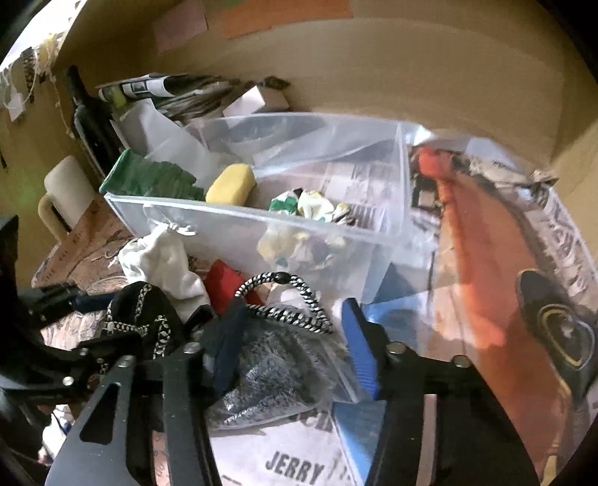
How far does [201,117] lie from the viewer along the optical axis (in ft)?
0.906

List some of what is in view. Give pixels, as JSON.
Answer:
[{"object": "newspaper", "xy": [299, 460]}]

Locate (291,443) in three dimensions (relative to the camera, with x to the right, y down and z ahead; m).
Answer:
(-0.001, 0.110, 0.095)

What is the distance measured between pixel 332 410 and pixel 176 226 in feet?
0.540

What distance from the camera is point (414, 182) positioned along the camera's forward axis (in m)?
0.233

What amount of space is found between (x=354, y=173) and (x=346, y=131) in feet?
0.169

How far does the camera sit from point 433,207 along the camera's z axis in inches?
8.02

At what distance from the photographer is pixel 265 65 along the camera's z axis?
27.7 centimetres

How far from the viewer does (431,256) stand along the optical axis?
0.168m

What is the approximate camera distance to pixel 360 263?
0.119 metres

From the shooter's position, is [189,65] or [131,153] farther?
[189,65]

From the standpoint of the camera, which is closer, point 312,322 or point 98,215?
point 312,322

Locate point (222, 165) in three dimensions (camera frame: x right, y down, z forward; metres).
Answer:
(-0.104, -0.119, 0.309)

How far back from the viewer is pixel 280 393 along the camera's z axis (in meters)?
0.097

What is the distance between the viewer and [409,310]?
0.143 m

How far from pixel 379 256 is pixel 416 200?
14.7 centimetres

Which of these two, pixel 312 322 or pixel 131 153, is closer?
pixel 312 322

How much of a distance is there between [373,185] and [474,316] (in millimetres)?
170
